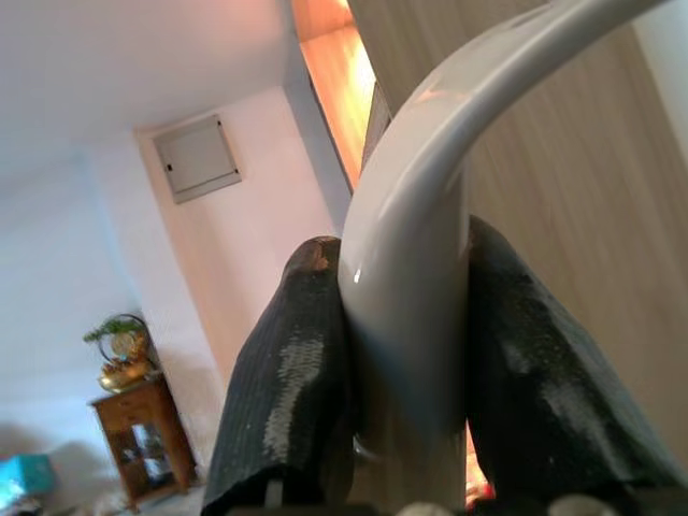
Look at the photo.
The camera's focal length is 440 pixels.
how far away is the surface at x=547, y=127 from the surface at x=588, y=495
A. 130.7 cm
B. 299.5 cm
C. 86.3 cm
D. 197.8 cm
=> C
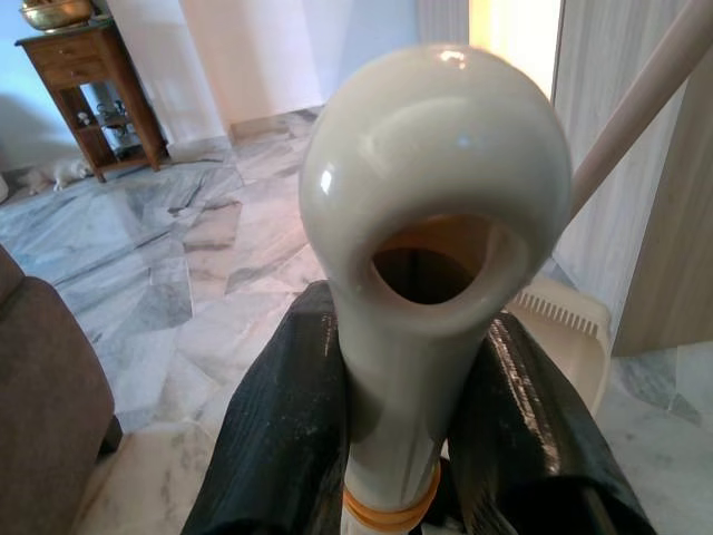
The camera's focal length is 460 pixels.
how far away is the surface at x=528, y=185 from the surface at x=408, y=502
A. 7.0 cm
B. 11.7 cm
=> A
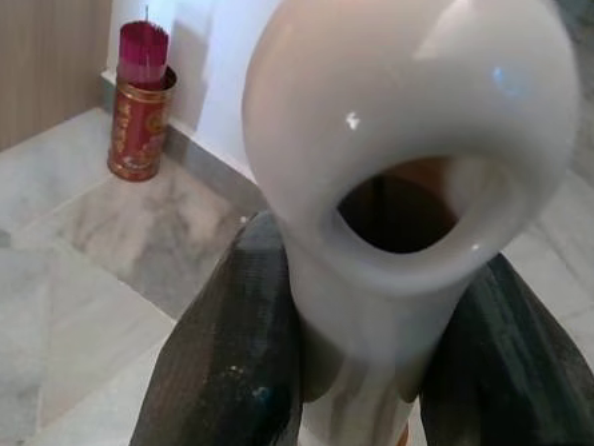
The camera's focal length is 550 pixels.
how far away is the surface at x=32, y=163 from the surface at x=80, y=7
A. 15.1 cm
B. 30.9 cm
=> B
